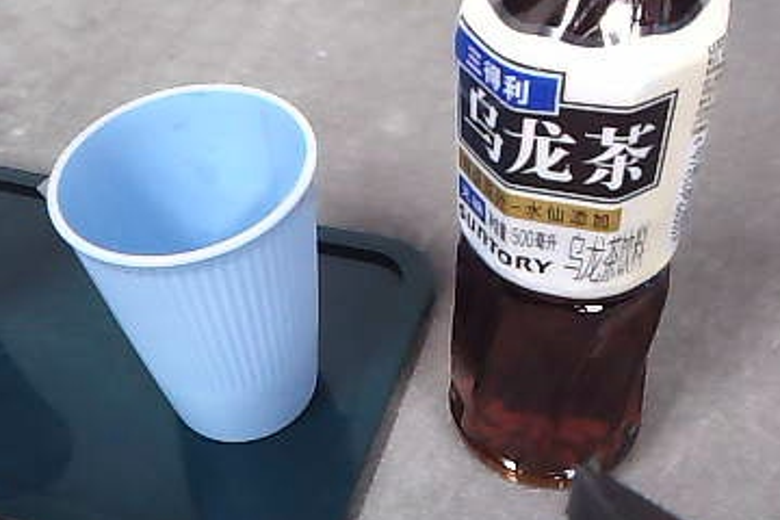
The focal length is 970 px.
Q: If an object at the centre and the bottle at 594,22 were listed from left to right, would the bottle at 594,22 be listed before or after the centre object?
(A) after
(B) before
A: (A) after
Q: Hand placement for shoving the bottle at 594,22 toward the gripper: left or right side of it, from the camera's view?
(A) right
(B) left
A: (A) right
